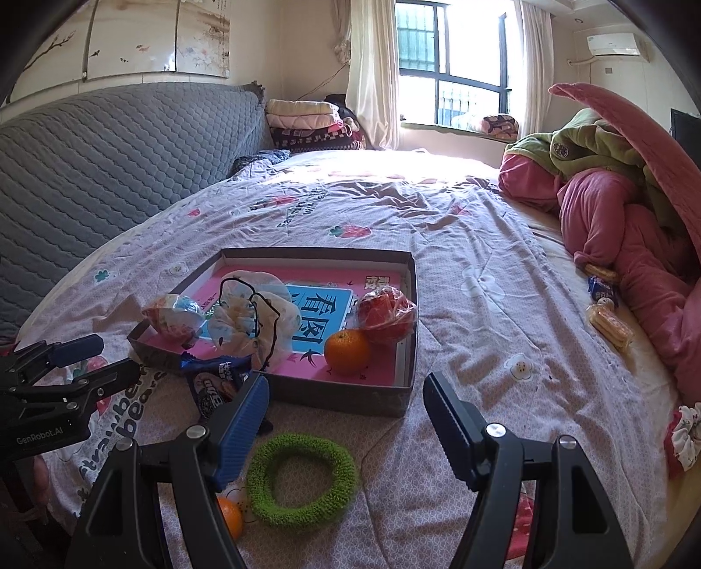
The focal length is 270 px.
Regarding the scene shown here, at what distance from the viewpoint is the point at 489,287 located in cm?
33.8

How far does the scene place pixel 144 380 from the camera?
222 mm

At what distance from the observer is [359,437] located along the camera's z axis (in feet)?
0.603

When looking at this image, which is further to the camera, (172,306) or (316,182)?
(316,182)

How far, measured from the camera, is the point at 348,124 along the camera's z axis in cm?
179.0

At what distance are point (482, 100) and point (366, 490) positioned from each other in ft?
12.888

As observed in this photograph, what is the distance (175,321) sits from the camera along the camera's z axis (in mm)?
244

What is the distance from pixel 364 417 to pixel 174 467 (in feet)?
0.541

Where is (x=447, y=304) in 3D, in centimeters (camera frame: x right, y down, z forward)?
(11.8, -0.2, 30.5)

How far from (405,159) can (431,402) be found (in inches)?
48.92

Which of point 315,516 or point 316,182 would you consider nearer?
point 315,516

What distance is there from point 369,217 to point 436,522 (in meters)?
0.529

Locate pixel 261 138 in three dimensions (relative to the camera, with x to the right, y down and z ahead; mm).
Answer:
(-574, -1119, 1478)

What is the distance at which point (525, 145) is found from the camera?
68.3 centimetres

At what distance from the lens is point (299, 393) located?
0.653 ft

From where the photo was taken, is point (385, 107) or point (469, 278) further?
point (385, 107)

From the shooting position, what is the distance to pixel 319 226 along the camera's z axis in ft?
1.672
